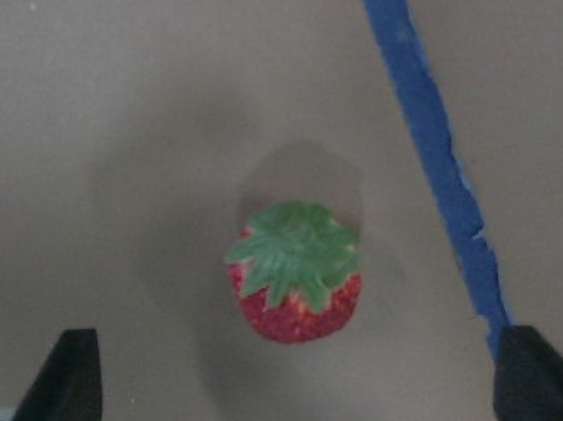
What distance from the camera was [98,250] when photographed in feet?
0.56

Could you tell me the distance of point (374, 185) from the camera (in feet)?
0.55

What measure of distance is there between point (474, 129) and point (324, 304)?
59mm

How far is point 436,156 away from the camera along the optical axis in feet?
0.55

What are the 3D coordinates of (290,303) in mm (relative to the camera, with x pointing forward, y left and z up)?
(148, -2, -20)

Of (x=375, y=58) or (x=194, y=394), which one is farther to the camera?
(x=194, y=394)

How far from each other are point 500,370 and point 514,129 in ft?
0.19

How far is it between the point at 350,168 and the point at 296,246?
0.098ft

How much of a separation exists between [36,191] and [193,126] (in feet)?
0.14

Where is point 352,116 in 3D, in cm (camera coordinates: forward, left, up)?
(16.2, -1.7, 2.3)

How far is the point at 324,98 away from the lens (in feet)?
0.52

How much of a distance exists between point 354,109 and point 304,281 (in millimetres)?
45

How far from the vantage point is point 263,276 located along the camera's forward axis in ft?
0.48

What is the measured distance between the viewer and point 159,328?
17.9cm

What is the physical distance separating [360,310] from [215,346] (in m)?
0.04

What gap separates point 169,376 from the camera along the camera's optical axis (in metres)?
0.18

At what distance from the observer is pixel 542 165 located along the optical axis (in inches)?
6.70

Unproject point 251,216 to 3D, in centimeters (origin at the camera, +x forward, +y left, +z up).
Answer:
(15.7, 0.7, -0.1)

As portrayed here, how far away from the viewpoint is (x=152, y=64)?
6.04 inches

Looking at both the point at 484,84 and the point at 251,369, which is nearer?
the point at 484,84

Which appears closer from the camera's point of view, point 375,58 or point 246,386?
point 375,58
